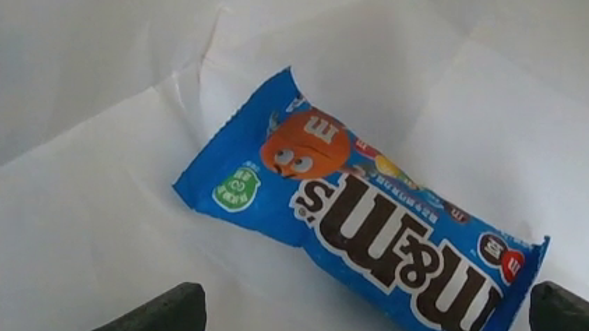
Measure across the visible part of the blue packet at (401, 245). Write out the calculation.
Physical size ≈ 13.0 cm
Opposite edges: (227, 124), (511, 322)
Size in pixels = sqrt((511 - 227)^2 + (322 - 124)^2) = 346 px
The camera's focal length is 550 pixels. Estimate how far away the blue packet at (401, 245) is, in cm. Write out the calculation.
Distance = focal length * physical size / size in pixels = 550 * 13.0 / 346 = 20.7 cm
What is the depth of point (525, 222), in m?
0.228
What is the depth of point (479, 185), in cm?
23.0
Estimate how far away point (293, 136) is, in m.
0.214
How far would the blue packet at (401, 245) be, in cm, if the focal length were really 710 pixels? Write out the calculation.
Distance = focal length * physical size / size in pixels = 710 * 13.0 / 346 = 26.7 cm
